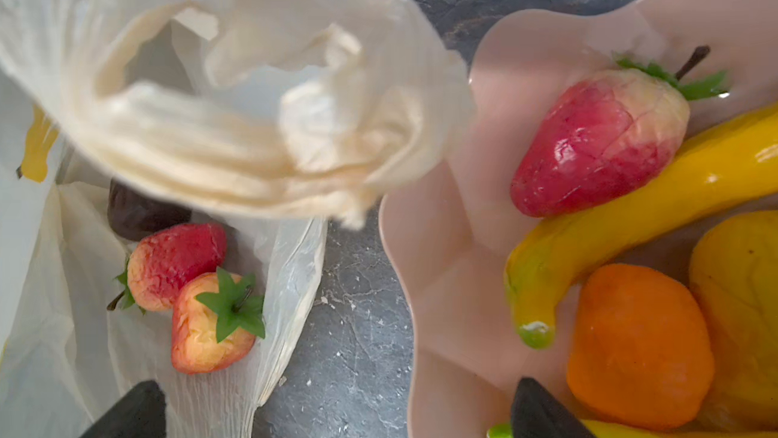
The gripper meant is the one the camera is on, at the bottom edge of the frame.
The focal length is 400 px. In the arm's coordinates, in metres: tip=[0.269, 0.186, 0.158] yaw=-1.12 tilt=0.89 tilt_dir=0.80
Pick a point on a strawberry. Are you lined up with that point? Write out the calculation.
Strawberry: at (592, 146)
Spot straight below the gripper: (421, 383)
Gap right in the picture ~ 0.079 m
Gap up in the picture ~ 0.087 m
Picture right, in the arm's axes = (cos(yaw), sin(yaw)) = (cos(-1.12), sin(-1.12)) = (0.436, -0.900)
Picture up, in the arm's axes = (-sin(yaw), cos(yaw)) = (0.900, 0.436)
Move = gap right * picture right + gap up * picture up = 0.079 * (0.436, -0.900) + 0.087 * (0.900, 0.436) = (0.113, -0.033) m
New position = tip + move = (0.269, 0.186) + (0.113, -0.033) = (0.382, 0.153) m
Length of the move = sqrt(0.113**2 + (-0.033)**2) = 0.118 m
Lined up (within 0.02 m)? 0.118 >= 0.02, so no
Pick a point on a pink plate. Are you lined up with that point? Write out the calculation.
Pink plate: at (443, 272)
Spot straight below the gripper: (421, 383)
Gap right in the picture ~ 0.010 m
Gap up in the picture ~ 0.046 m
Picture right, in the arm's axes = (cos(yaw), sin(yaw)) = (cos(-1.12), sin(-1.12)) = (0.436, -0.900)
Picture up, in the arm's axes = (-sin(yaw), cos(yaw)) = (0.900, 0.436)
Move = gap right * picture right + gap up * picture up = 0.010 * (0.436, -0.900) + 0.046 * (0.900, 0.436) = (0.046, 0.011) m
New position = tip + move = (0.269, 0.186) + (0.046, 0.011) = (0.315, 0.197) m
Length of the move = sqrt(0.046**2 + 0.011**2) = 0.047 m
Lined up (within 0.02 m)? 0.047 >= 0.02, so no
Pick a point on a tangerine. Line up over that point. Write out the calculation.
Tangerine: at (639, 345)
Spot straight below the gripper: (421, 383)
Gap right in the picture ~ 0.083 m
Gap up in the picture ~ 0.015 m
Picture right, in the arm's axes = (cos(yaw), sin(yaw)) = (cos(-1.12), sin(-1.12)) = (0.436, -0.900)
Picture up, in the arm's axes = (-sin(yaw), cos(yaw)) = (0.900, 0.436)
Move = gap right * picture right + gap up * picture up = 0.083 * (0.436, -0.900) + 0.015 * (0.900, 0.436) = (0.050, -0.068) m
New position = tip + move = (0.269, 0.186) + (0.050, -0.068) = (0.319, 0.118) m
Length of the move = sqrt(0.050**2 + (-0.068)**2) = 0.084 m
Lined up before the move (within 0.02 m)? 0.084 >= 0.02, so no
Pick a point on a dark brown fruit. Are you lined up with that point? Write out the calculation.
Dark brown fruit: at (139, 216)
Spot straight below the gripper: (421, 383)
Gap right in the picture ~ -0.198 m
Gap up in the picture ~ 0.093 m
Picture right, in the arm's axes = (cos(yaw), sin(yaw)) = (cos(-1.12), sin(-1.12)) = (0.436, -0.900)
Picture up, in the arm's axes = (-sin(yaw), cos(yaw)) = (0.900, 0.436)
Move = gap right * picture right + gap up * picture up = -0.198 * (0.436, -0.900) + 0.093 * (0.900, 0.436) = (-0.003, 0.219) m
New position = tip + move = (0.269, 0.186) + (-0.003, 0.219) = (0.266, 0.405) m
Length of the move = sqrt((-0.003)**2 + 0.219**2) = 0.219 m
Lined up (within 0.02 m)? 0.219 >= 0.02, so no
